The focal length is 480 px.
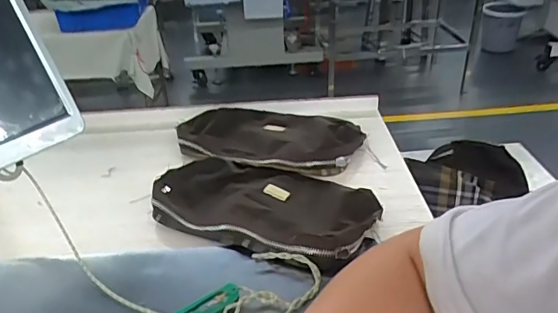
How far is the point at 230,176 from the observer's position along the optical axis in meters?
0.589

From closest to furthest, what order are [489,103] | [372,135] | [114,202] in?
[114,202], [372,135], [489,103]

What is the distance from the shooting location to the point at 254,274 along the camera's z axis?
1.474ft

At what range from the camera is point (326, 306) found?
300 mm

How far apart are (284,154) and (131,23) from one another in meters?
1.763

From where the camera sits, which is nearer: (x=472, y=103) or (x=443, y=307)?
(x=443, y=307)

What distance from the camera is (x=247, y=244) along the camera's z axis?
46.1 cm

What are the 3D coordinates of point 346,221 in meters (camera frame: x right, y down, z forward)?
(0.069, 0.066, 0.485)

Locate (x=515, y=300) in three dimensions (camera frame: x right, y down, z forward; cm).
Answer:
(13.1, 8.0, 26.3)

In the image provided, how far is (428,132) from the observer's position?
2164 mm

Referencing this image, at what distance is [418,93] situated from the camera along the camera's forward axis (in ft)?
8.854

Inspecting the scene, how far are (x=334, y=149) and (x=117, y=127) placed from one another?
0.378m

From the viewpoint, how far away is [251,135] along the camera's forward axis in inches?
26.63

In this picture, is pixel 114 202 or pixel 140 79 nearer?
pixel 114 202

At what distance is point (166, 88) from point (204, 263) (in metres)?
2.316

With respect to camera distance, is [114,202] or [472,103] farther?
[472,103]

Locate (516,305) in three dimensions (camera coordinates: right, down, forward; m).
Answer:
(0.131, 0.082, 0.263)

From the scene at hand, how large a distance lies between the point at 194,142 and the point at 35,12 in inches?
73.44

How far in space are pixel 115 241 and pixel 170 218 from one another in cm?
7.0

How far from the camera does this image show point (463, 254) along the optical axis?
0.297 meters

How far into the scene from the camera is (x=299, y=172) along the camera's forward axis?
0.593 meters

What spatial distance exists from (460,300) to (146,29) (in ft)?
7.411

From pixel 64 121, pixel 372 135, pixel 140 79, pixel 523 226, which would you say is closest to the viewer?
pixel 523 226
